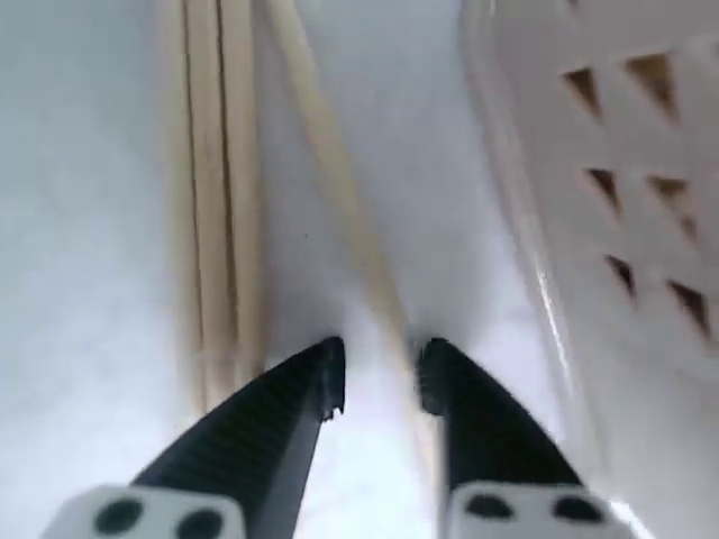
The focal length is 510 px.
I need to know: is the spot at pixel (442, 378) over 30 centimetres from the camera?
No
Camera-to-slim wooden chopstick at (330, 146) range (centimetres)? Reply in plain English.
11.9 centimetres.
Range to the spot at pixel (513, 34) (centimetres)? Reply in plain English.
Roughly 10.7 centimetres from the viewpoint.
Depth check: which is nearer the camera, the spot at pixel (92, 151) or the spot at pixel (466, 261)? Reply in plain English.
The nearer one is the spot at pixel (92, 151).
What's the z-distance of the spot at pixel (296, 188) from the camera (centimetres)? Reply in plain English.
Roughly 12.0 centimetres.
